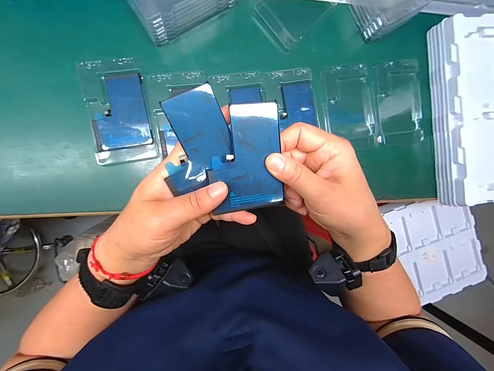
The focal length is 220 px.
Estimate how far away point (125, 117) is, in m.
0.27
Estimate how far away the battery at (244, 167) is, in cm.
18.4
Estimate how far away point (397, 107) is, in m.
0.34
